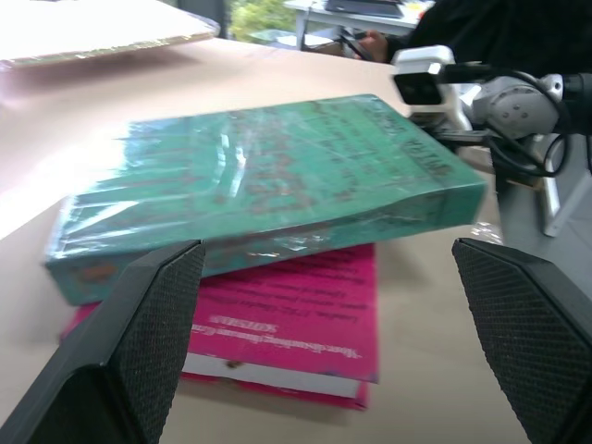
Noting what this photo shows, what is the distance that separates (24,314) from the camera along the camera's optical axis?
0.193m

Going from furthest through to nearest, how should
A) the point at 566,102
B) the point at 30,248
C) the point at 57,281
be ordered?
the point at 566,102
the point at 30,248
the point at 57,281

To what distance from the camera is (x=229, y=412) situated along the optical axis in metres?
0.162

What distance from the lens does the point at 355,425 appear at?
0.161 meters

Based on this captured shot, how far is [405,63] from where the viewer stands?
307 millimetres

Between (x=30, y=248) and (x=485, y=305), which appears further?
(x=30, y=248)

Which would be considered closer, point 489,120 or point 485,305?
point 485,305

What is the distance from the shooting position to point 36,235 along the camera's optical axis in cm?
24.3

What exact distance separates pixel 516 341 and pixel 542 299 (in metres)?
0.012

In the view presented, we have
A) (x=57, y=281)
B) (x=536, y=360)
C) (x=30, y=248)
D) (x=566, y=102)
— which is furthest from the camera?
(x=566, y=102)

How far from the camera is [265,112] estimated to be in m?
0.286

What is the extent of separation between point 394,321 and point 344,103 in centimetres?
18.2

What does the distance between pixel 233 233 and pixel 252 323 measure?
0.142ft

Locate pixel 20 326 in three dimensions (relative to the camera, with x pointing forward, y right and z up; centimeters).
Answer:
(18.7, -14.5, -5.4)

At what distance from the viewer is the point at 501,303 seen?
79 millimetres

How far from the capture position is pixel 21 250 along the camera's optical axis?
9.09 inches

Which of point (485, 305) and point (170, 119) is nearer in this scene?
point (485, 305)

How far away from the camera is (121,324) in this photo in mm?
60

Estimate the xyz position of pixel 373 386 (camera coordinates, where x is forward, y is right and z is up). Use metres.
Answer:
(0.176, 0.037, -0.079)

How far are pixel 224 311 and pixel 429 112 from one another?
10.84 inches

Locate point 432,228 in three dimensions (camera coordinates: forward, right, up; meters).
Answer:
(0.211, 0.078, -0.003)

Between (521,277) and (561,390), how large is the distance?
2.1 cm

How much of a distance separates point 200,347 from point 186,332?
81 mm
